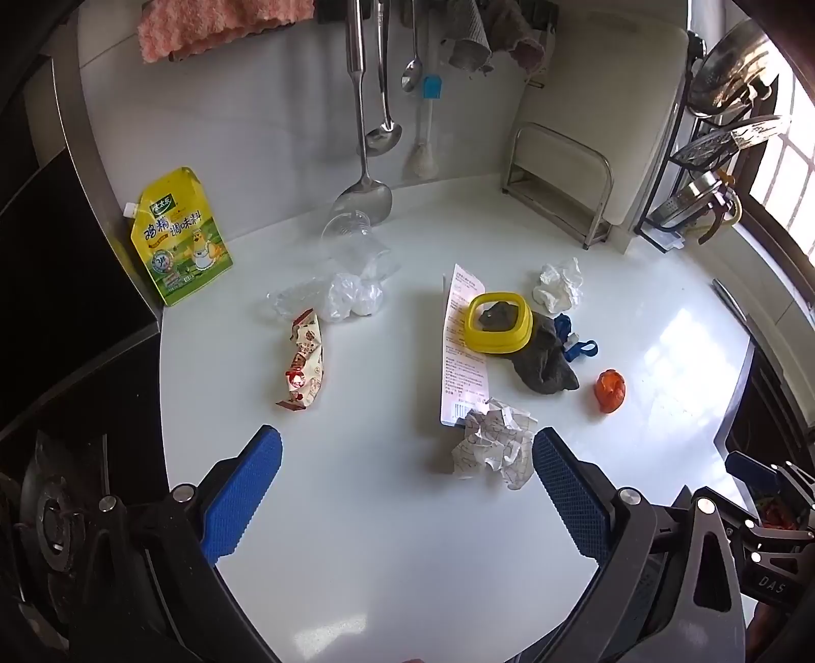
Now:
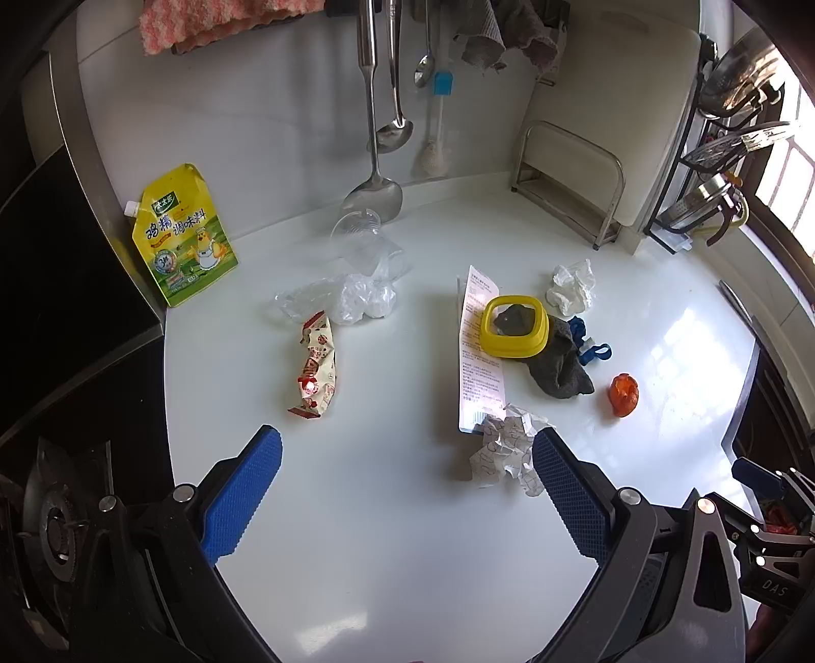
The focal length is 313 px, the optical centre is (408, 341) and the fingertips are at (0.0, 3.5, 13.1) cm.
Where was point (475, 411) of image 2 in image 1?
[458, 405]
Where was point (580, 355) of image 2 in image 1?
[565, 351]
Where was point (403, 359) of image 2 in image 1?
[389, 355]
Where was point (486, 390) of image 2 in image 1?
[469, 385]
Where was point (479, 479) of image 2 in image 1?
[460, 471]
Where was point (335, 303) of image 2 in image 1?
[324, 300]
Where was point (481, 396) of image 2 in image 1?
[464, 390]
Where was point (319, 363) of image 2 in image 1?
[306, 358]
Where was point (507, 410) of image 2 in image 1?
[489, 404]
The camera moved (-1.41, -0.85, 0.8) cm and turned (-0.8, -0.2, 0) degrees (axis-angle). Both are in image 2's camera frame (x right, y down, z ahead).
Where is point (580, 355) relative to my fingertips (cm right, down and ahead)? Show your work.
Same point in image 1: (565, 351)
Lens distortion: too large to triangulate
Estimated depth ≈ 30.1 cm
Right of the camera ≈ 18.6 cm
Down from the camera ≈ 1.5 cm
Offset = (right, down, depth) - fingertips = (18.6, 1.5, 30.1) - (0.0, 3.5, 13.1) = (18.6, -2.0, 17.0) cm
Between the fingers? no
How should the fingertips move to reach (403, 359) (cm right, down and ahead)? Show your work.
Same point in image 1: (389, 355)
Lens distortion: small
With the camera's turn undone = (389, 355) rotated by (0.8, 0.2, 0) degrees = (390, 351)
Parallax in x = 390 - 403 = -13 px
Pixels from centre = 390 - 408 = -18 px
Depth = (focal length * move right - pixels from centre * move ahead) / parallax = (313 * (-1.41) - (-18) * 0.8) / (-13) = (-441.33 - (-14.4)) / (-13) = -426.93 / (-13) = 32.8 cm
Right of the camera = (x - centre x) * depth / focal length = (403 - 408) * 32.8 / 313 = -0.5 cm
Down from the camera = (y - centre y) * depth / focal length = (359 - 341) * 32.8 / 313 = 1.9 cm
Offset = (right, down, depth) - fingertips = (-0.5, 1.9, 32.8) - (0.0, 3.5, 13.1) = (-0.5, -1.6, 19.7) cm
Between the fingers? no
